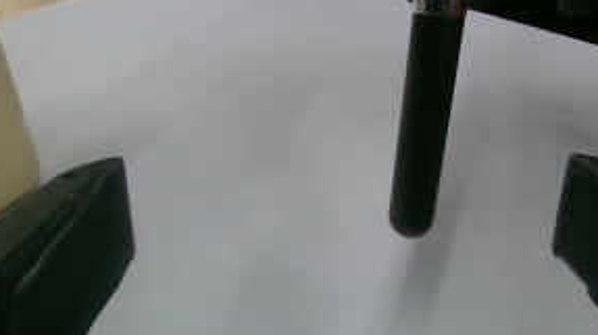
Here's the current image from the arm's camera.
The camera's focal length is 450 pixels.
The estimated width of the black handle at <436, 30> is 1.5 centimetres.
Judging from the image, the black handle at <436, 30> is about 7.5 centimetres long.
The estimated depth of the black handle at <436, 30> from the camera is 14.1 centimetres.
